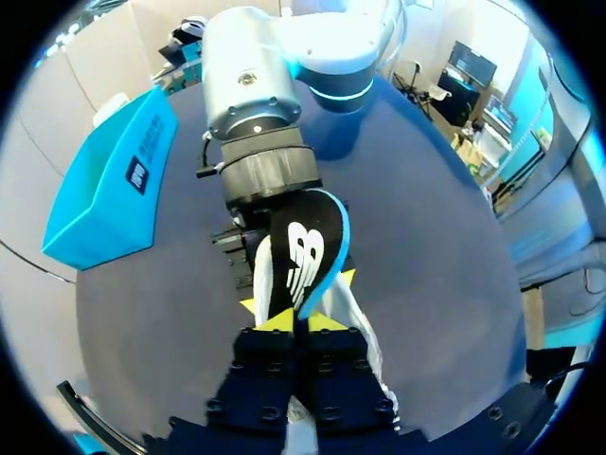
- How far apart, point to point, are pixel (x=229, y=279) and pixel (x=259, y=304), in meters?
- Somewhere around 0.123 m.
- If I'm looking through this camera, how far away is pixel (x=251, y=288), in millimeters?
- Its depth is about 181 mm.
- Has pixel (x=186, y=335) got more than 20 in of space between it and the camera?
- nope
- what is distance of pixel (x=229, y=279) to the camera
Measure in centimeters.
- Roughly 24.7 cm.
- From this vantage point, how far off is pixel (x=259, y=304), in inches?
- Approximately 5.6 in.
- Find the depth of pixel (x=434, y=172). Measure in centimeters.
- It's roughly 31.0 cm from the lens.
